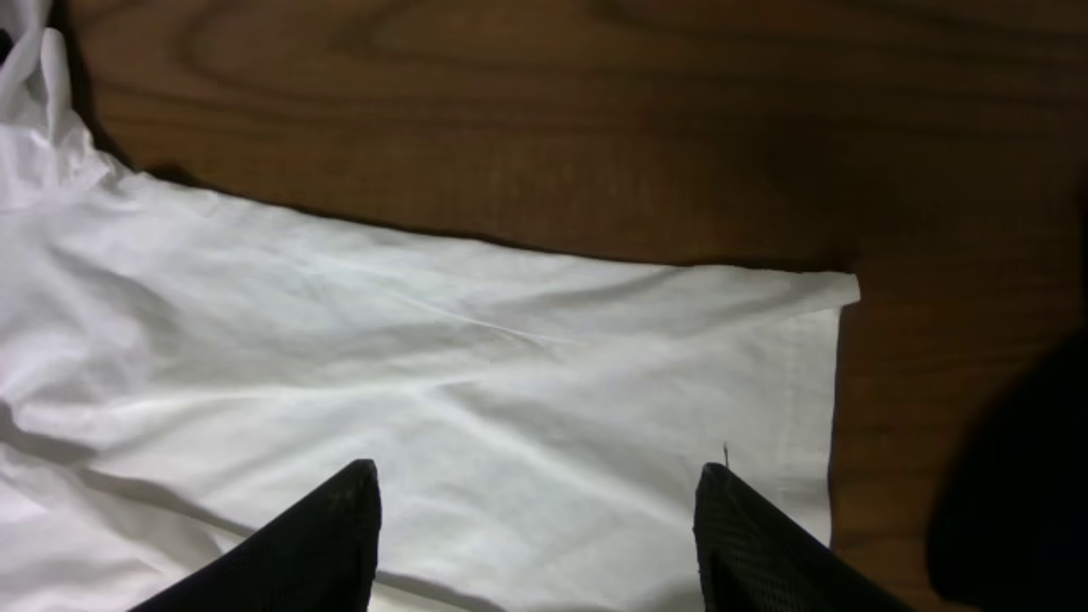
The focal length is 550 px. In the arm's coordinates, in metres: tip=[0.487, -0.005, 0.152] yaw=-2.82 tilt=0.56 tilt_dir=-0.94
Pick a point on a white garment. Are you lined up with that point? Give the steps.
White garment: at (250, 342)
Spot straight below the gripper: (606, 416)
Offset right in the picture ≈ -0.186 m
Offset up in the picture ≈ 0.033 m
Picture right, in the arm's axes = (cos(yaw), sin(yaw)) = (cos(-2.82), sin(-2.82)) = (-0.949, -0.316)
Picture up, in the arm's axes = (-sin(yaw), cos(yaw)) = (0.316, -0.949)
Move = offset right · picture right + offset up · picture up = -0.186 · (-0.949, -0.316) + 0.033 · (0.316, -0.949) = (0.187, 0.027) m
Target = tip + move = (0.487, -0.005) + (0.187, 0.027) = (0.674, 0.022) m
Length of the move = √(0.187² + 0.027²) = 0.189 m
Lined up (within 0.02 m)? 0.189 ≥ 0.02, so no
